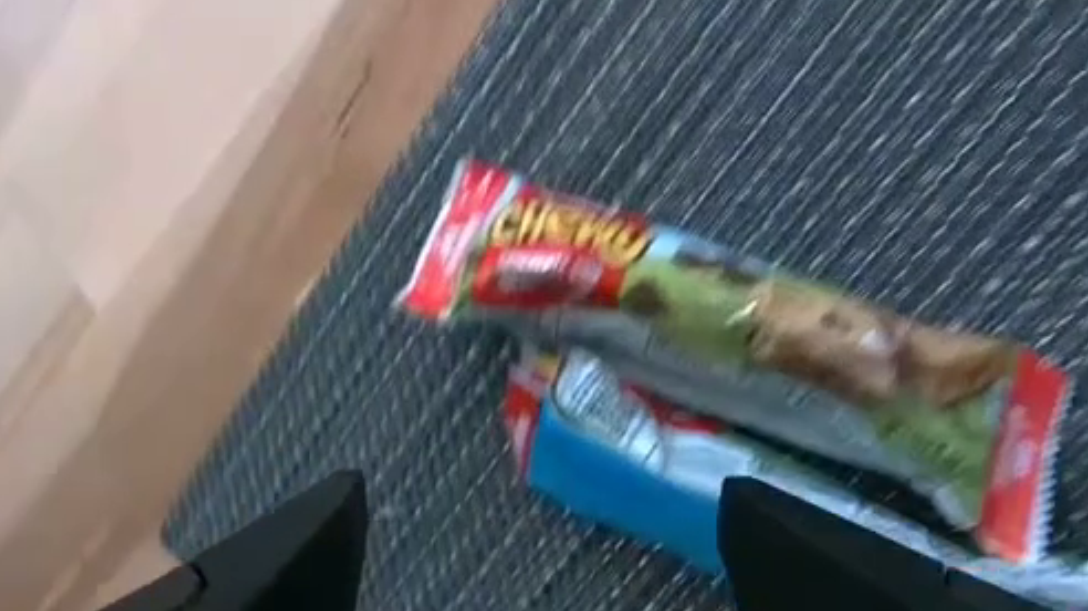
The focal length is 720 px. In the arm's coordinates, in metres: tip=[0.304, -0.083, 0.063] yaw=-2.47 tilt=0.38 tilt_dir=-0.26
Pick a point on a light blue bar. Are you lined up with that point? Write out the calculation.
Light blue bar: at (666, 470)
Going straight down, the gripper lands at: (587, 468)
Offset right in the image ≈ 0.016 m
Offset up in the image ≈ 0.000 m
Image right, in the arm's axes = (cos(yaw), sin(yaw)) = (cos(-2.47), sin(-2.47)) = (-0.783, -0.622)
Image up, in the arm's axes = (-sin(yaw), cos(yaw)) = (0.622, -0.783)
Move = offset right × image right + offset up × image up = 0.016 × (-0.783, -0.622) + 0.000 × (0.622, -0.783) = (-0.013, -0.010) m
Target = tip + move = (0.304, -0.083) + (-0.013, -0.010) = (0.291, -0.093) m
Distance to move = √((-0.013)² + (-0.010)²) = 0.016 m
Lined up (within 0.02 m)? 0.016 < 0.02, so yes
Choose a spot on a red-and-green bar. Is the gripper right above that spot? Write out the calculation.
Red-and-green bar: at (730, 335)
Going straight down, the gripper lands at: (587, 468)
Offset right in the image ≈ 0.028 m
Offset up in the image ≈ 0.027 m
Image right, in the arm's axes = (cos(yaw), sin(yaw)) = (cos(-2.47), sin(-2.47)) = (-0.783, -0.622)
Image up, in the arm's axes = (-sin(yaw), cos(yaw)) = (0.622, -0.783)
Move = offset right × image right + offset up × image up = 0.028 × (-0.783, -0.622) + 0.027 × (0.622, -0.783) = (-0.005, -0.039) m
Target = tip + move = (0.304, -0.083) + (-0.005, -0.039) = (0.299, -0.122) m
Distance to move = √((-0.005)² + (-0.039)²) = 0.039 m
Lined up (within 0.02 m)? 0.039 ≥ 0.02, so no
